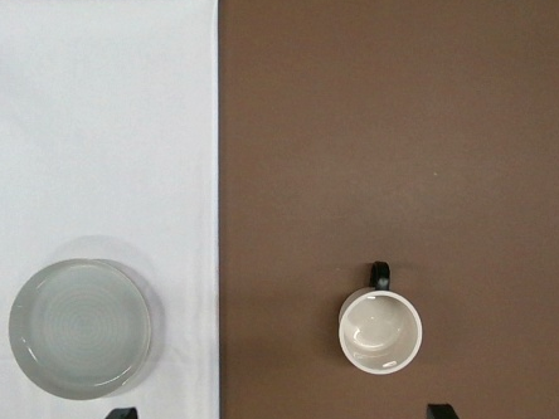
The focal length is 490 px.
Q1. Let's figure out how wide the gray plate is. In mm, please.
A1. 183

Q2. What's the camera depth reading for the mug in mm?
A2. 634

